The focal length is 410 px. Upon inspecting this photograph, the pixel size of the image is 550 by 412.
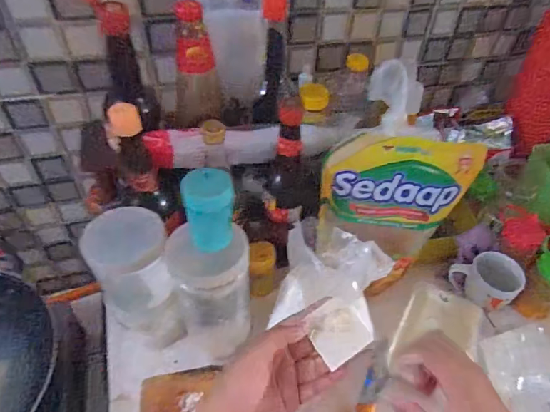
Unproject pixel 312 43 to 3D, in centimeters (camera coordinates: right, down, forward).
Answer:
(5.9, -25.2, 62.8)

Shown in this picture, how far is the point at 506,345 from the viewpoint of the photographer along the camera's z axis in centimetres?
58.7

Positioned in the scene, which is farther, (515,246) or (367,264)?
(515,246)

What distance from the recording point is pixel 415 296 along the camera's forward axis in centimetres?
63.6

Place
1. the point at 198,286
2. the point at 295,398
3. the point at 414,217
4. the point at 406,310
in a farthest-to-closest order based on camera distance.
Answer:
the point at 406,310 → the point at 414,217 → the point at 198,286 → the point at 295,398

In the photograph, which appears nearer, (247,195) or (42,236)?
(247,195)

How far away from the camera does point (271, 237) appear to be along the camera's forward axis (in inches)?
24.71

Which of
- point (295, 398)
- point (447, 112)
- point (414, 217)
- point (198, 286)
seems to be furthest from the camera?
point (447, 112)

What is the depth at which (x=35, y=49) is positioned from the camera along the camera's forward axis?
1.799ft

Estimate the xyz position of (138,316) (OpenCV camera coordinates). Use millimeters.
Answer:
(-175, 144, 546)

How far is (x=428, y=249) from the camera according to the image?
636 millimetres

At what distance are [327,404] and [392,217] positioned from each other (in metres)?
0.256

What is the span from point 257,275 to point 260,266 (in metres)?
0.016

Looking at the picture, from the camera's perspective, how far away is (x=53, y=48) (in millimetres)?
551

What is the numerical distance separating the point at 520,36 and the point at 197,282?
2.335ft

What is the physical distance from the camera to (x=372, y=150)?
0.498m

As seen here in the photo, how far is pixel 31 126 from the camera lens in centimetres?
62.4

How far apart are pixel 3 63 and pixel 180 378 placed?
1.503 ft

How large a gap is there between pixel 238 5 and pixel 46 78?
27.7cm

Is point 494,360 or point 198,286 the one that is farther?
point 494,360

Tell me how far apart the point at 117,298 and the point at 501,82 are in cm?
75.8

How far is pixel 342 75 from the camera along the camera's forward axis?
610 mm

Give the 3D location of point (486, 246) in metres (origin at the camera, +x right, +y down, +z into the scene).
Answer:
(0.348, 0.067, 0.640)
